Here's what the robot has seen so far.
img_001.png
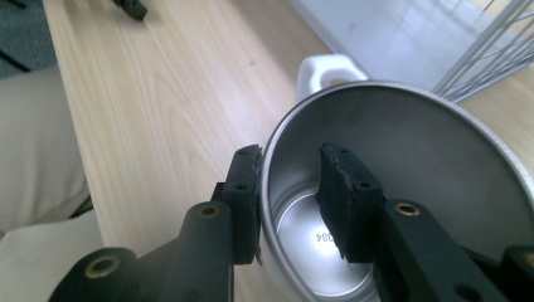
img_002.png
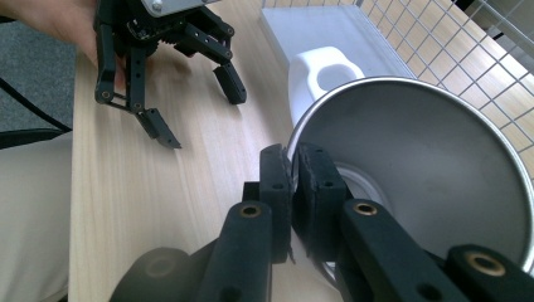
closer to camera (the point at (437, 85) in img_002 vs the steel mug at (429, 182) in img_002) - the steel mug at (429, 182) in img_002
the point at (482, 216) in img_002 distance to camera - 106 mm
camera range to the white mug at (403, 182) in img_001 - 135 mm
